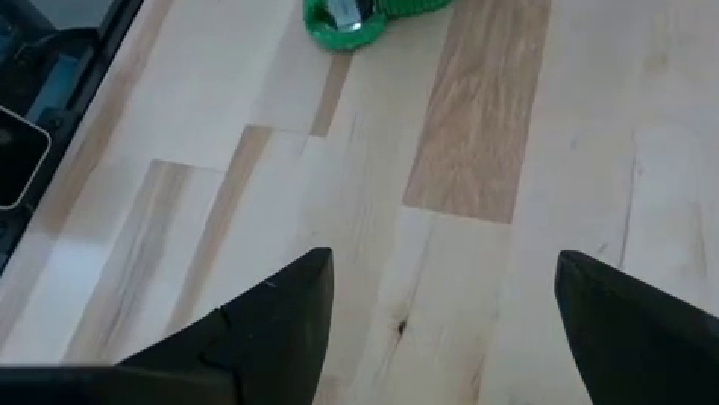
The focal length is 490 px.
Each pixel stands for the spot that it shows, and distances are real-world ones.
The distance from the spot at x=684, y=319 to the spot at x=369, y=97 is 18.3 centimetres.
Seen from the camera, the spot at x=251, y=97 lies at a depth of 25.2 centimetres.
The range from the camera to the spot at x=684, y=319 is 7.0 centimetres.
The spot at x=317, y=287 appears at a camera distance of 9.2 centimetres.
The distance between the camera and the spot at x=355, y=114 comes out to 23.3 centimetres.
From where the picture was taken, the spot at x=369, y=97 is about 23.4 centimetres away.
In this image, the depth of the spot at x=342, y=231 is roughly 21.5 centimetres.
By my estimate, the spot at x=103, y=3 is 31.1 centimetres from the camera.
